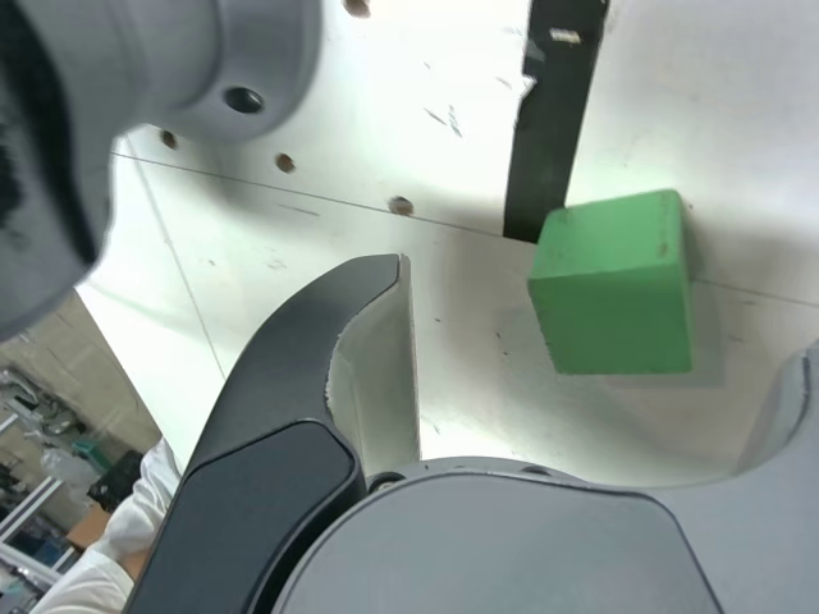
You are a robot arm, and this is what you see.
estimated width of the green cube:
4.0 cm
